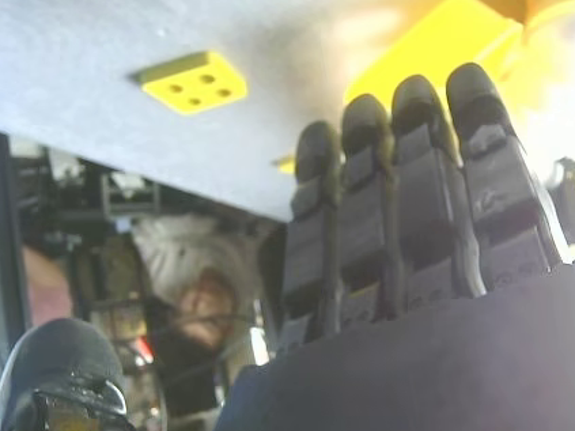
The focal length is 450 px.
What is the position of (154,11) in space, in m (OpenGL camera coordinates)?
(-0.052, 0.080, -0.194)

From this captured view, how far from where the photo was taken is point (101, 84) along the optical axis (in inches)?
9.47

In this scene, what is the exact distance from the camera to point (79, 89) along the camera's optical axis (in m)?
0.241

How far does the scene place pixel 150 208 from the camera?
113.3 centimetres

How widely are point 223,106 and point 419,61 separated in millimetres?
129

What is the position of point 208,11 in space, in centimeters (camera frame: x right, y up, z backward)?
(-3.1, 8.3, -19.8)

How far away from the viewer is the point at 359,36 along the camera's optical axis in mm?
229

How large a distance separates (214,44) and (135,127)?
9.6 centimetres

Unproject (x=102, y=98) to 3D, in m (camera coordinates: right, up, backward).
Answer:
(-0.094, 0.060, -0.253)

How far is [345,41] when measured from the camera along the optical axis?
232 mm

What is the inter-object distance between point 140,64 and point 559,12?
7.47 inches

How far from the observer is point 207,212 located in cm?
114.8

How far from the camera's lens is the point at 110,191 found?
1107mm

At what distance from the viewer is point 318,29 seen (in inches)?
8.64

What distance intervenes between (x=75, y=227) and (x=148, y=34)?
2.940 ft

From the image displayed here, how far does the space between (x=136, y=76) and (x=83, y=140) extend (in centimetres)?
8.2

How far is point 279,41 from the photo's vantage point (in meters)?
0.225
